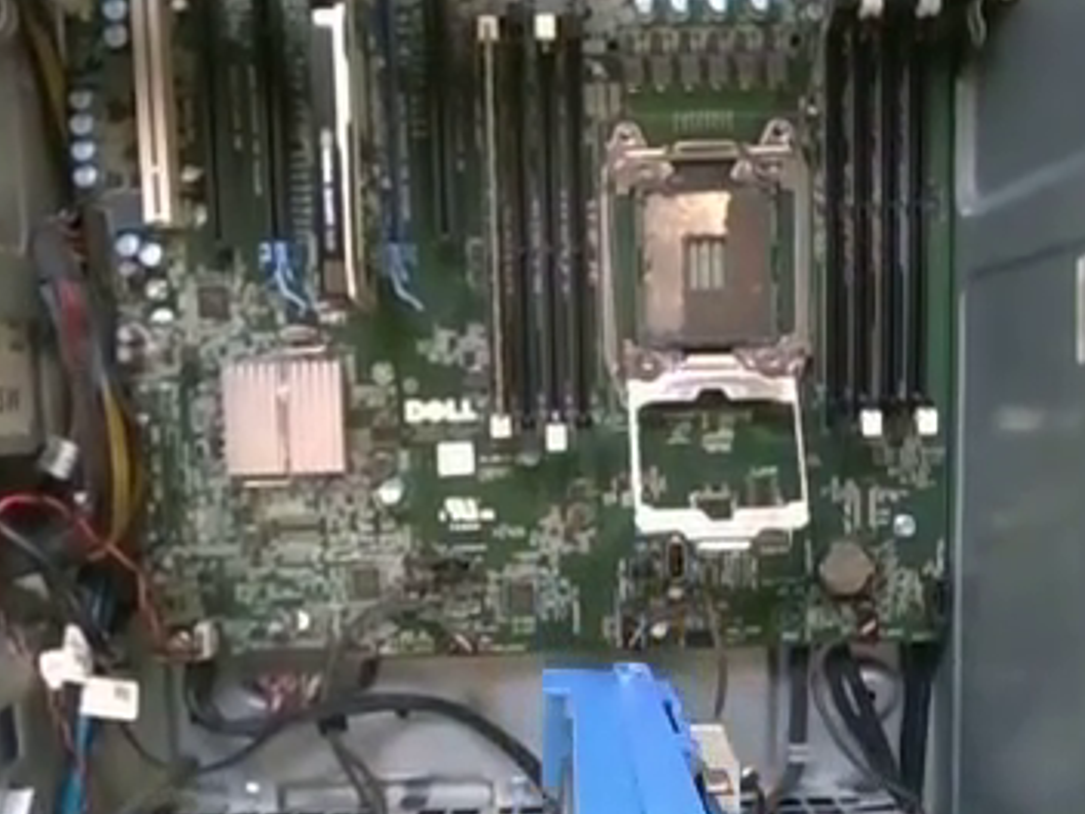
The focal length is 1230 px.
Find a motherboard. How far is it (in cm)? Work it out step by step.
Position in the image: (513, 177)
Edges: (96, 248), (947, 234)
Size in pixels = √((947 - 96)² + (248 - 234)²) = 851 px
True size ≈ 31.5 cm
Depth = focal length × true size / size in pixels = 1230 × 31.5 / 851 = 45.5 cm
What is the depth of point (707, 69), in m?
0.441
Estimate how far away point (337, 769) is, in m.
0.491
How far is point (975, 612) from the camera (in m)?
0.454
